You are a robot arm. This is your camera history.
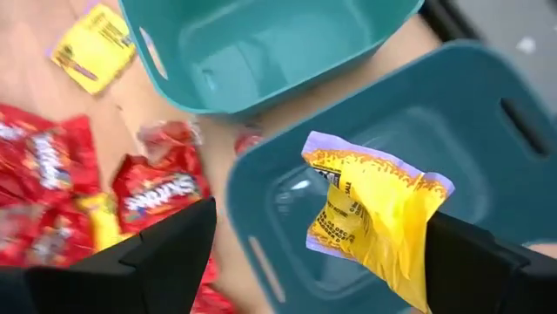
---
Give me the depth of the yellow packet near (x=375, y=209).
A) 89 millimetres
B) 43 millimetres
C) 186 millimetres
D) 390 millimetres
A)
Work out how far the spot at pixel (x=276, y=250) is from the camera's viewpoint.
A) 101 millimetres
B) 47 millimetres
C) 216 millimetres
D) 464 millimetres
C)
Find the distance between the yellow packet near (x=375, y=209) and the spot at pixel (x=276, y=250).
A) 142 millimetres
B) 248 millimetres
A)
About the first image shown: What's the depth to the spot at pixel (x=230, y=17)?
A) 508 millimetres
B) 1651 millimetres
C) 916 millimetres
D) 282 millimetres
D)
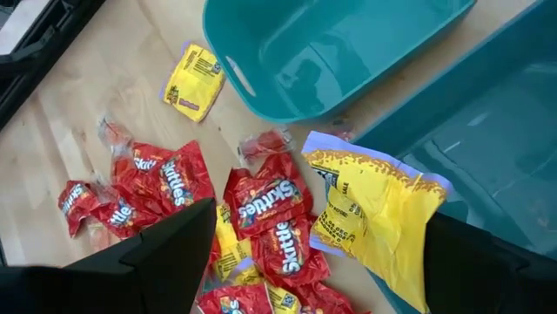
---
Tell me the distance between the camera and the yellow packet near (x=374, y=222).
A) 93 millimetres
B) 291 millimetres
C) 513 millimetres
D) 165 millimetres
A)
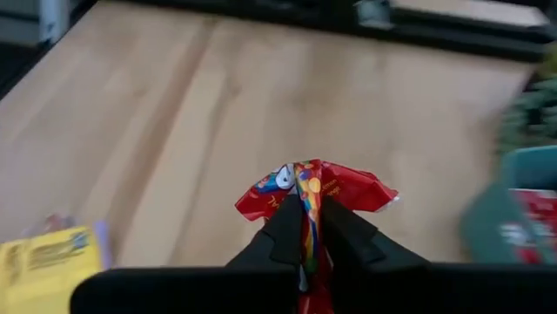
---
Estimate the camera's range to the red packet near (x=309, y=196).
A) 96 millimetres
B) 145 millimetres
A)
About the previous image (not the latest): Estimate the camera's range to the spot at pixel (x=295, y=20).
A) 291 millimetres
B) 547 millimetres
A)
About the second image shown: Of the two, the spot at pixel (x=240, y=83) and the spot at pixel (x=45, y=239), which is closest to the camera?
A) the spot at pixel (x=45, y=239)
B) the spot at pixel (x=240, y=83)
B)
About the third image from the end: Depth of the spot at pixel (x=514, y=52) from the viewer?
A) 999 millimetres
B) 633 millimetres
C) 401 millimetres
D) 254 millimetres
D)
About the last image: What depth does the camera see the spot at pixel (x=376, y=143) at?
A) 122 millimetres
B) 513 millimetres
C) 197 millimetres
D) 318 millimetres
D)
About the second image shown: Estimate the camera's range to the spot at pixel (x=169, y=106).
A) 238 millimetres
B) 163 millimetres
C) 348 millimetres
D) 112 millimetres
C)
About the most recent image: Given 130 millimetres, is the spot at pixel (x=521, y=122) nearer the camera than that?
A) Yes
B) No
B)
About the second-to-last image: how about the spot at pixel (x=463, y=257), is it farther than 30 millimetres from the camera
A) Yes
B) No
A)
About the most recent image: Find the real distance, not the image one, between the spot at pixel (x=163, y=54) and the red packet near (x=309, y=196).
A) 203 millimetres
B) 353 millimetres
B)
